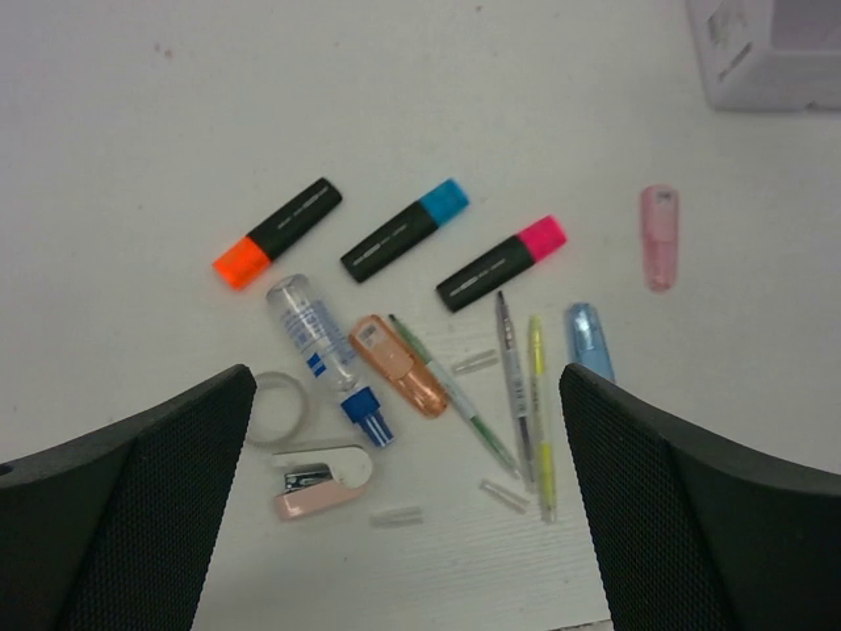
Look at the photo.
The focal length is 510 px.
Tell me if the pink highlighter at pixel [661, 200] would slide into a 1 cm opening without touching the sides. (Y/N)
N
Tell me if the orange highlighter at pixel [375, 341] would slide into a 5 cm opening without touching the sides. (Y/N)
Y
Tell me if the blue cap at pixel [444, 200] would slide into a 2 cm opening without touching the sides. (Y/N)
N
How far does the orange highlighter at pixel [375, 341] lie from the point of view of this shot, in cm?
35.5 cm
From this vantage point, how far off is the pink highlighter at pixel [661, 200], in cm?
40.2 cm
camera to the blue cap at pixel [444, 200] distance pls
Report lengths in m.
0.382 m
